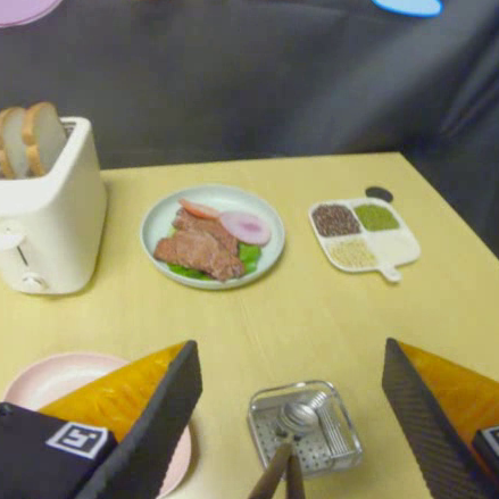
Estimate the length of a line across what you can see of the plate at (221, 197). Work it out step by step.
Actual size ≈ 20.6 cm
Edges: (141, 236), (284, 236)
Size in pixels = 284 - 141 = 143 px
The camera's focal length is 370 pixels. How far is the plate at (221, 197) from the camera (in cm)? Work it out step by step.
Distance from the camera = focal length × actual size / size in pixels = 370 × 20.6 / 143 = 53.3 cm
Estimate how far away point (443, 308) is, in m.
0.484
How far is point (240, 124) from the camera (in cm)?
74.8
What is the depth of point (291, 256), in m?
0.533
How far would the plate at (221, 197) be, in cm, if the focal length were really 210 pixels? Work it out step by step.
Distance from the camera = focal length × actual size / size in pixels = 210 × 20.6 / 143 = 30.3 cm
